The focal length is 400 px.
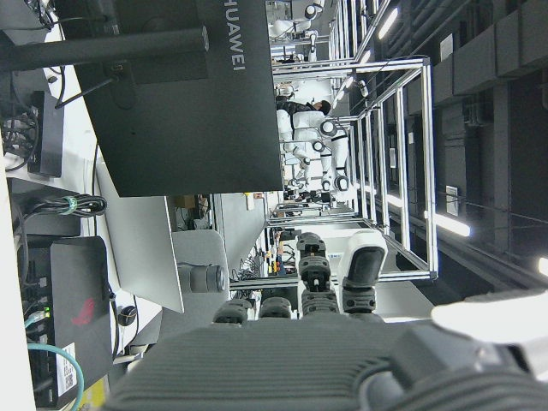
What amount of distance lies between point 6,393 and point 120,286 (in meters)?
0.444

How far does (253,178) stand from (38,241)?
359 mm

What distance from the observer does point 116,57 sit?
534 mm

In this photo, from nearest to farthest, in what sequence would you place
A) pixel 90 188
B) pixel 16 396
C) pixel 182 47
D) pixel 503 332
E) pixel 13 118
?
pixel 503 332 → pixel 16 396 → pixel 182 47 → pixel 13 118 → pixel 90 188

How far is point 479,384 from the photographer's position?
6.5 cm

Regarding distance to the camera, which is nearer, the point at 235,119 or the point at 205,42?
the point at 205,42

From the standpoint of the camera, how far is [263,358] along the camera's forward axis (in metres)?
0.089

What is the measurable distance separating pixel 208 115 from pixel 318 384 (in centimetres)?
61.1

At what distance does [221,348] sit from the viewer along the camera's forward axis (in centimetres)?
9.3

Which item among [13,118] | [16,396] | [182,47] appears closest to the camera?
[16,396]

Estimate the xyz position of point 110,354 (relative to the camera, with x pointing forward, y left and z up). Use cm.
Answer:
(78.6, 32.6, -29.0)

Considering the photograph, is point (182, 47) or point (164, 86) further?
point (164, 86)

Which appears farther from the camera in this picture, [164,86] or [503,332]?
[164,86]

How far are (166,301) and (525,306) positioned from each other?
0.854m

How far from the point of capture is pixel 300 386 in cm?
7.9

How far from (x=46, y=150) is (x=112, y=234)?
258mm

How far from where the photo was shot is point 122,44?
524 mm

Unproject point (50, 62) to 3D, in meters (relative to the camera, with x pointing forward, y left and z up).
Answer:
(0.539, 0.306, 0.200)

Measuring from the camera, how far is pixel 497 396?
63 millimetres

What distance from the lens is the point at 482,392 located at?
0.209 ft

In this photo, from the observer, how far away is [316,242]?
0.228 meters

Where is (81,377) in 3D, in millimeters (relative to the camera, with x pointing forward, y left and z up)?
(629, 307, -268)

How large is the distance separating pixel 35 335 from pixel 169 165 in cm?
33.7
